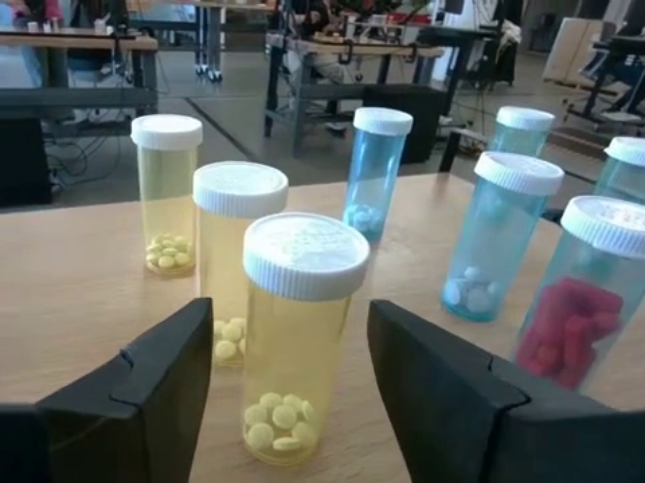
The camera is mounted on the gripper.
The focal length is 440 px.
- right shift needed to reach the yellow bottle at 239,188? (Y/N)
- N
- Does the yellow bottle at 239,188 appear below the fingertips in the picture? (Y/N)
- N
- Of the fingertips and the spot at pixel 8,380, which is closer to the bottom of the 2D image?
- the spot at pixel 8,380
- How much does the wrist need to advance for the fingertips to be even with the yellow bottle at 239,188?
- 17 mm
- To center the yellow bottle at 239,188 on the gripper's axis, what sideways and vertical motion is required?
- left by 15 mm and up by 30 mm
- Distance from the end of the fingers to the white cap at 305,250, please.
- 28 mm
